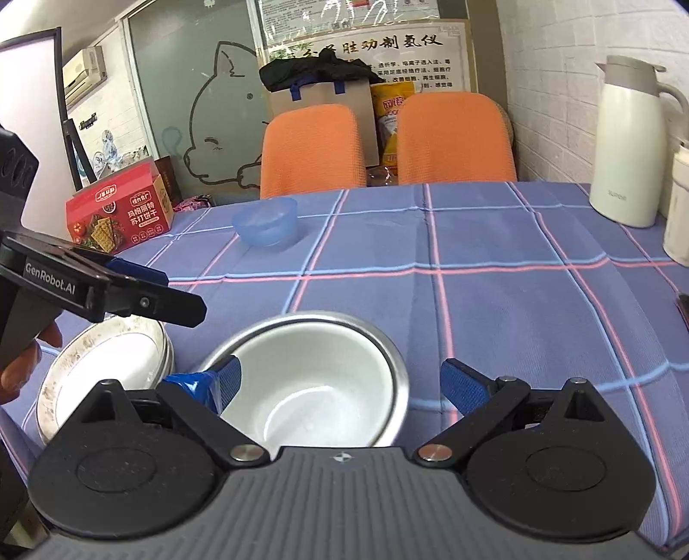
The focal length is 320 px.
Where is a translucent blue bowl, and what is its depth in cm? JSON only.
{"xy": [266, 224], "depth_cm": 42.7}
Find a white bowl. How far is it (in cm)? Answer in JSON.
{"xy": [310, 388], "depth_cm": 22.9}
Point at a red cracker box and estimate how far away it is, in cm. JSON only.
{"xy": [119, 211], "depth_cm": 53.9}
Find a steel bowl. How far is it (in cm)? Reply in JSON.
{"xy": [388, 349], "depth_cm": 19.6}
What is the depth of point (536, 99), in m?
0.82
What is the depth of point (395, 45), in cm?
109.9
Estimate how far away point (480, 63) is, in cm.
106.7
